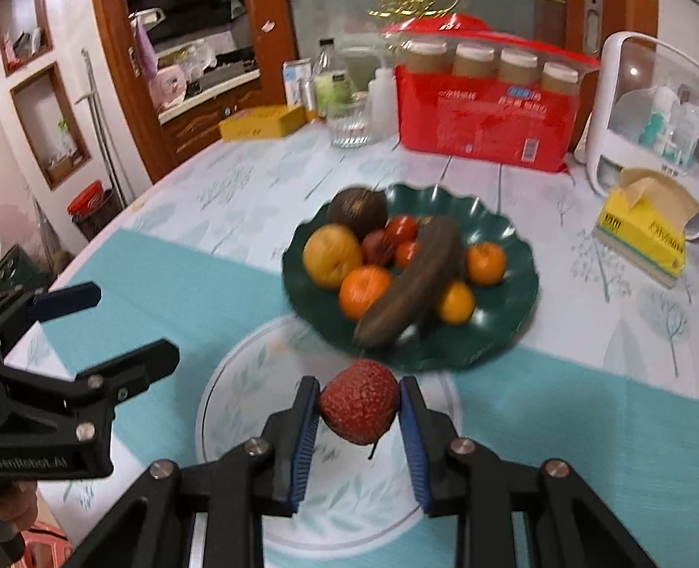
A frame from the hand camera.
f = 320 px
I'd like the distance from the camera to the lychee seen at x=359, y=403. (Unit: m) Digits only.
0.104
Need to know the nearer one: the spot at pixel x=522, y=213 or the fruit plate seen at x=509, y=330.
fruit plate seen at x=509, y=330
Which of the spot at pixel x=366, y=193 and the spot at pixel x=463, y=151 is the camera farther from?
spot at pixel x=463, y=151
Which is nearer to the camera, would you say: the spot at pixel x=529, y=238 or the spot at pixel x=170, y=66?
spot at pixel x=529, y=238
